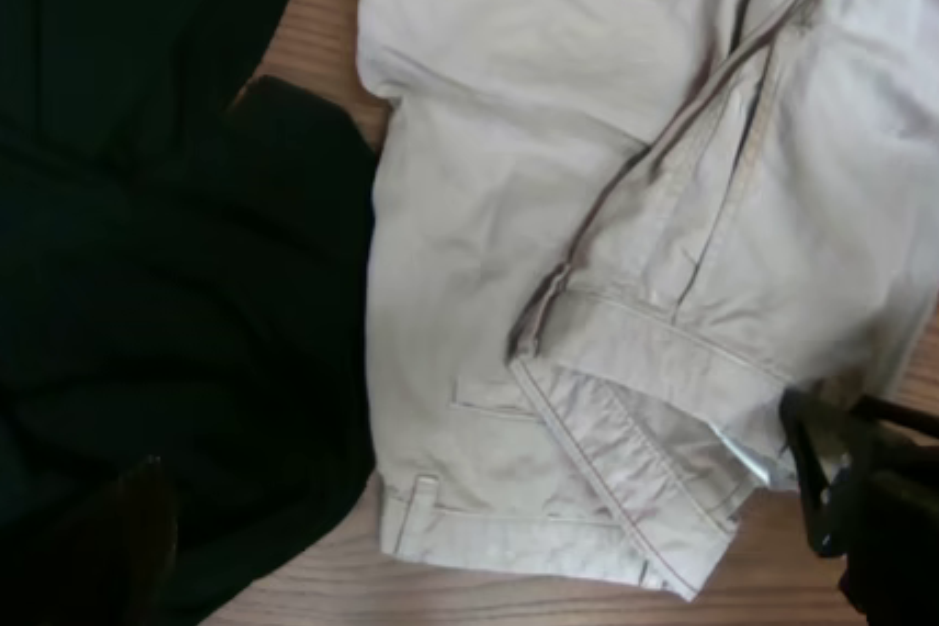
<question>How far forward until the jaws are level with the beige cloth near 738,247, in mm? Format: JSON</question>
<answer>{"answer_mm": 252}</answer>
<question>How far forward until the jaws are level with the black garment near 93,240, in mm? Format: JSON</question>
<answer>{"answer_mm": 235}</answer>
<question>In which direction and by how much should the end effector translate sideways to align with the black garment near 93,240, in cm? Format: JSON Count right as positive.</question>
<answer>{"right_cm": -20.4}</answer>
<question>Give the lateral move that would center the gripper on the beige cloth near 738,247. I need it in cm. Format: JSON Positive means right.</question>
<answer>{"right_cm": 11.0}</answer>
